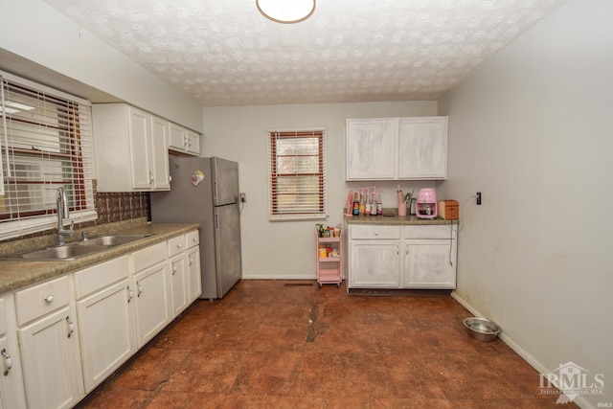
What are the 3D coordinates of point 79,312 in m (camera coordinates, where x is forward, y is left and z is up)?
(1.53, 1.30, -0.62)

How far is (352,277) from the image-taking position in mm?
3158

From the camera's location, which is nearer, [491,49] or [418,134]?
[491,49]

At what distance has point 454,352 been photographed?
2080 millimetres

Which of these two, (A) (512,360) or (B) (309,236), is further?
(B) (309,236)

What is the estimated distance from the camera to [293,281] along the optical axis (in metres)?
3.74

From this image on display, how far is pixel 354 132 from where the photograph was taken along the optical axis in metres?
3.30

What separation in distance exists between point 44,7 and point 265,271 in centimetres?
325

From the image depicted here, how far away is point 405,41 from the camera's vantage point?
210cm

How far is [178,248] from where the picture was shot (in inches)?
102

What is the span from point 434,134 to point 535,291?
199cm

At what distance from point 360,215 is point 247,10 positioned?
2.52 meters

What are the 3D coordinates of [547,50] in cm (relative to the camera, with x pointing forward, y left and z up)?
(177, -159, 102)

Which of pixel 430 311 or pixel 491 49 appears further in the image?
pixel 430 311

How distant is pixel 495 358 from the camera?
2.00 m

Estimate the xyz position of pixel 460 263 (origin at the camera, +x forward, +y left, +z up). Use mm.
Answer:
(2996, -1724, -666)

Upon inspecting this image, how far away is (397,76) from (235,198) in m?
2.42

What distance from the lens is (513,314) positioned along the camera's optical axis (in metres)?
2.13

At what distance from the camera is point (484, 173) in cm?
252

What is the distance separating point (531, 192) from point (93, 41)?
3357 mm

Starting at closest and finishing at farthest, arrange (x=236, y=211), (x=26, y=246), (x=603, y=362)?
(x=603, y=362) < (x=26, y=246) < (x=236, y=211)

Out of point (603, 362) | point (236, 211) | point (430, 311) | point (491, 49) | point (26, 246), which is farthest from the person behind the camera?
point (236, 211)

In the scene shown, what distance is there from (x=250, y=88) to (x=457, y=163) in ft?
8.18
